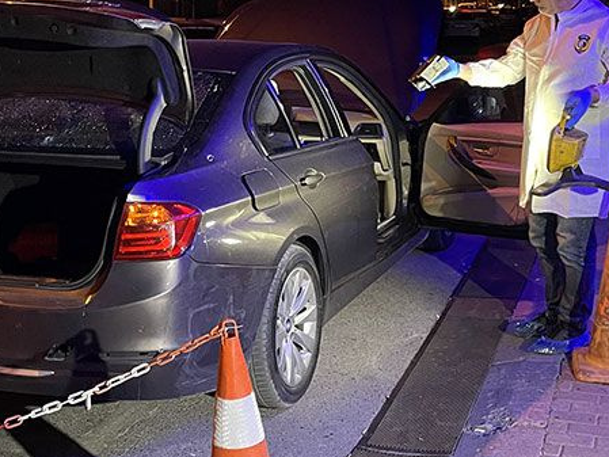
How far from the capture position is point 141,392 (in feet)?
13.5

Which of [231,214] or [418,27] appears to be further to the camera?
[418,27]

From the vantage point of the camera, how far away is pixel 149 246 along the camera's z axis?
404 centimetres

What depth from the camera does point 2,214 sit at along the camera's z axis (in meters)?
5.04

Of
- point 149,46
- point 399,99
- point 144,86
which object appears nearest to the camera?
point 149,46

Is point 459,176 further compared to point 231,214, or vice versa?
point 459,176

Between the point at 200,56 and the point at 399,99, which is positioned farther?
the point at 399,99

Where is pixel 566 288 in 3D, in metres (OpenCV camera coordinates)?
(1.34, 0.30, 5.70)

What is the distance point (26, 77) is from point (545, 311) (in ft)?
9.93

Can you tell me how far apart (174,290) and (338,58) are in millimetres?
2353

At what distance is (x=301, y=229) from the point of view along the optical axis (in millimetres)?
4874

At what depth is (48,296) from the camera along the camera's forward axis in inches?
161

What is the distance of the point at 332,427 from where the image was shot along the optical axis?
4.78 metres

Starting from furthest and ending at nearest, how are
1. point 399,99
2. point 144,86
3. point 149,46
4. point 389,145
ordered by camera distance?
1. point 399,99
2. point 389,145
3. point 144,86
4. point 149,46

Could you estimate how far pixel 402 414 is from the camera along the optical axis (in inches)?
195

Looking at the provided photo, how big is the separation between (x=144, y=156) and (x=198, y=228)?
0.38m

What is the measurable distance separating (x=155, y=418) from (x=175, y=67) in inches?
65.3

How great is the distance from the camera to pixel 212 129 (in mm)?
4575

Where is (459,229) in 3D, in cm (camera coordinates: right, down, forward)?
(92, 0, 654)

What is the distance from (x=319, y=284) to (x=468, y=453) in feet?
3.64

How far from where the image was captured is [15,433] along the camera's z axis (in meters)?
4.68

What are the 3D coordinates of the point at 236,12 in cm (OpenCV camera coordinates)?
(-63, -199, 971)

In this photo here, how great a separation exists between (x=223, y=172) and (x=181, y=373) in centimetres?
86
